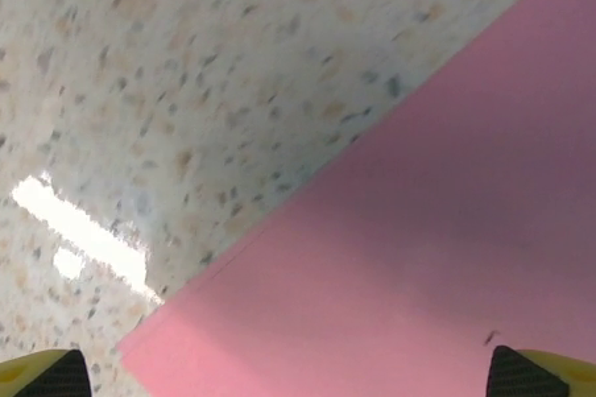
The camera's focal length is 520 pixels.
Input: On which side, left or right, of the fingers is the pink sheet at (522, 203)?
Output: right
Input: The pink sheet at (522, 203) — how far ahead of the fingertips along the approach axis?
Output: about 3.7cm
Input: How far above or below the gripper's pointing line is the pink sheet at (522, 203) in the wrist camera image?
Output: up by 1.5cm
